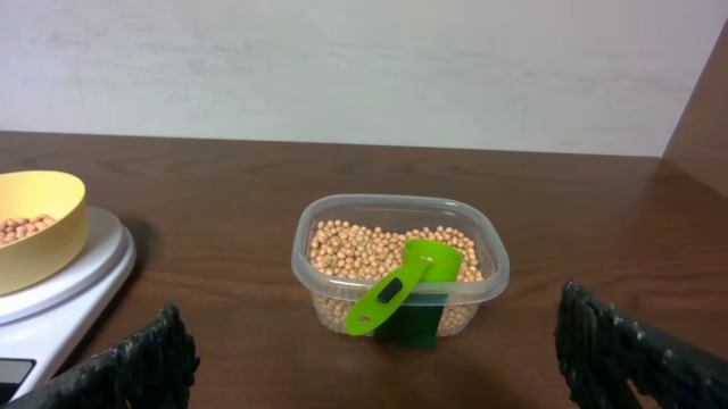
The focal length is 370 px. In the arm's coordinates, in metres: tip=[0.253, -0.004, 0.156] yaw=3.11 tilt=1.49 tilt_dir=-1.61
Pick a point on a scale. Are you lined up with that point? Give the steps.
Scale: at (49, 311)
Where the gripper would land, going straight down: below the picture
Gap right in the picture ≈ -0.220 m
Gap up in the picture ≈ 0.128 m
Picture right, in the arm's axes = (cos(yaw), sin(yaw)) = (cos(3.11), sin(3.11)) = (-1.000, 0.032)
Picture up, in the arm's axes = (-sin(yaw), cos(yaw)) = (-0.032, -1.000)
Move = gap right × picture right + gap up × picture up = -0.220 × (-1.000, 0.032) + 0.128 × (-0.032, -1.000) = (0.216, -0.135) m
Goal = tip + move = (0.253, -0.004) + (0.216, -0.135) = (0.469, -0.139) m
Length of the move = √(0.216² + (-0.135)²) = 0.255 m
Lined up (within 0.02 m)? 0.255 ≥ 0.02, so no
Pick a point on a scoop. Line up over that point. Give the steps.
Scoop: at (380, 299)
Where the gripper would land, going straight down: below the picture
Gap right in the picture ≈ 0.017 m
Gap up in the picture ≈ 0.094 m
Picture right, in the arm's axes = (cos(yaw), sin(yaw)) = (cos(3.11), sin(3.11)) = (-1.000, 0.032)
Picture up, in the arm's axes = (-sin(yaw), cos(yaw)) = (-0.032, -1.000)
Move = gap right × picture right + gap up × picture up = 0.017 × (-1.000, 0.032) + 0.094 × (-0.032, -1.000) = (-0.020, -0.093) m
Goal = tip + move = (0.253, -0.004) + (-0.020, -0.093) = (0.233, -0.097) m
Length of the move = √((-0.020)² + (-0.093)²) = 0.095 m
Lined up already (within 0.02 m)? 0.095 ≥ 0.02, so no
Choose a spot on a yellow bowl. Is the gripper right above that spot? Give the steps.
Yellow bowl: at (39, 192)
Where the gripper would land, going straight down: below the picture
Gap right in the picture ≈ -0.277 m
Gap up in the picture ≈ 0.216 m
Picture right, in the arm's axes = (cos(yaw), sin(yaw)) = (cos(3.11), sin(3.11)) = (-1.000, 0.032)
Picture up, in the arm's axes = (-sin(yaw), cos(yaw)) = (-0.032, -1.000)
Move = gap right × picture right + gap up × picture up = -0.277 × (-1.000, 0.032) + 0.216 × (-0.032, -1.000) = (0.270, -0.225) m
Goal = tip + move = (0.253, -0.004) + (0.270, -0.225) = (0.523, -0.229) m
Length of the move = √(0.270² + (-0.225)²) = 0.351 m
Lined up (within 0.02 m)? 0.351 ≥ 0.02, so no
